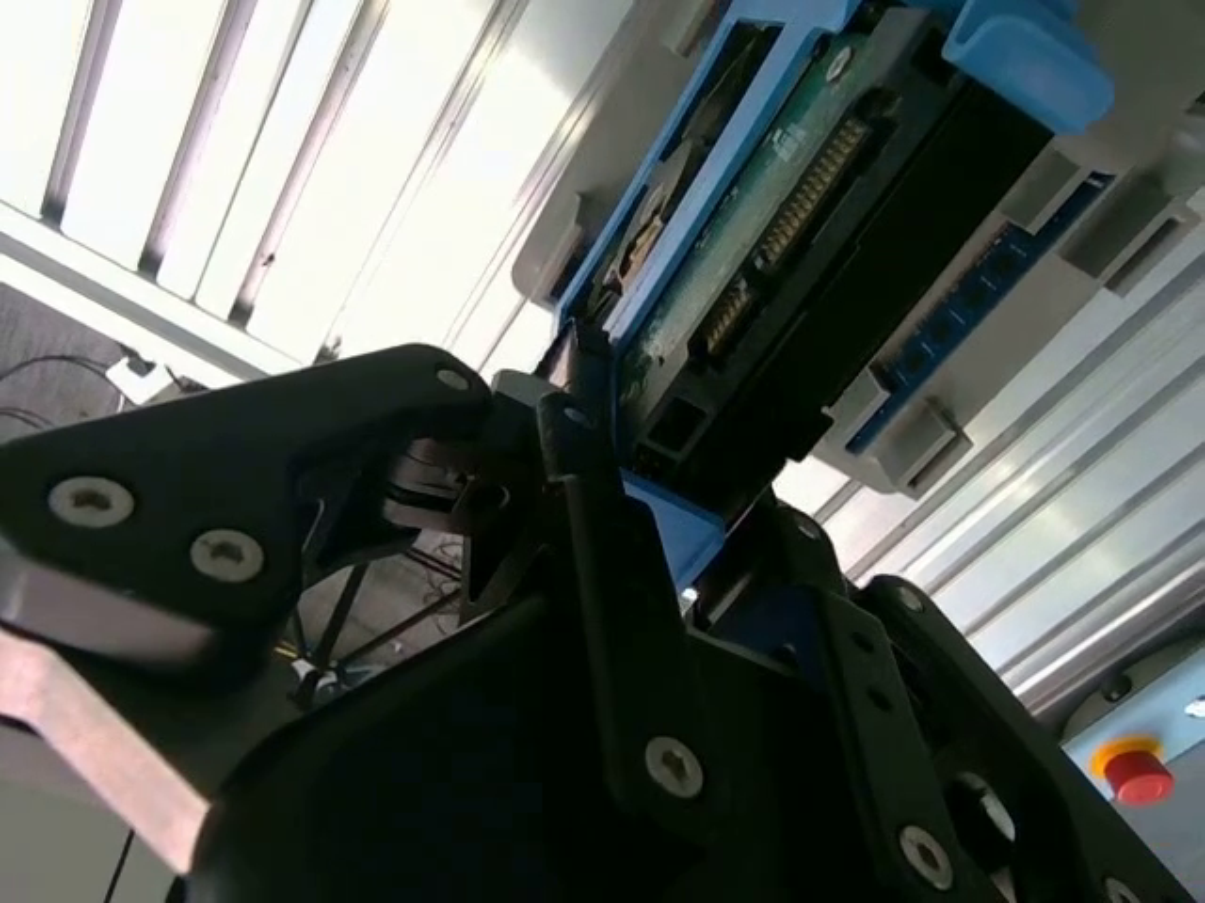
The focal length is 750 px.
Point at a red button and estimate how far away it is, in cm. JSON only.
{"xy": [1140, 779], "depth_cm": 38.3}
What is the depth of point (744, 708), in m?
0.084
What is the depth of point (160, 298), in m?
0.318
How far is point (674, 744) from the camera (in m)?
0.067
